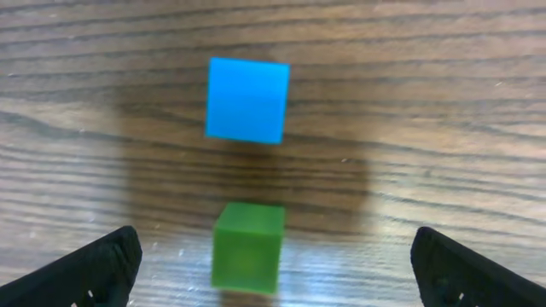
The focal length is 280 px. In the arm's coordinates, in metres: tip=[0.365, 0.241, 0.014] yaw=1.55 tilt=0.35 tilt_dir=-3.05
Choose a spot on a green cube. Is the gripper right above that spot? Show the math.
Green cube: at (249, 227)
Spot straight below the gripper: (273, 238)
Gap right in the picture ~ -0.010 m
Gap up in the picture ~ 0.003 m
Picture right, in the arm's axes = (cos(yaw), sin(yaw)) = (cos(1.55), sin(1.55)) = (0.021, 1.000)
Picture up, in the arm's axes = (-sin(yaw), cos(yaw)) = (-1.000, 0.021)
Move = gap right * picture right + gap up * picture up = -0.010 * (0.021, 1.000) + 0.003 * (-1.000, 0.021) = (-0.003, -0.010) m
Target = tip + move = (0.365, 0.241) + (-0.003, -0.010) = (0.362, 0.231) m
Length of the move = sqrt((-0.003)**2 + (-0.010)**2) = 0.010 m
Lined up (within 0.02 m)? 0.010 < 0.02, so yes
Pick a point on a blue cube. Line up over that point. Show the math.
Blue cube: at (247, 82)
Spot straight below the gripper: (273, 238)
Gap right in the picture ~ -0.010 m
Gap up in the picture ~ 0.056 m
Picture right, in the arm's axes = (cos(yaw), sin(yaw)) = (cos(1.55), sin(1.55)) = (0.021, 1.000)
Picture up, in the arm's axes = (-sin(yaw), cos(yaw)) = (-1.000, 0.021)
Move = gap right * picture right + gap up * picture up = -0.010 * (0.021, 1.000) + 0.056 * (-1.000, 0.021) = (-0.056, -0.009) m
Target = tip + move = (0.365, 0.241) + (-0.056, -0.009) = (0.309, 0.232) m
Length of the move = sqrt((-0.056)**2 + (-0.009)**2) = 0.057 m
Lined up already (within 0.02 m)? 0.057 >= 0.02, so no
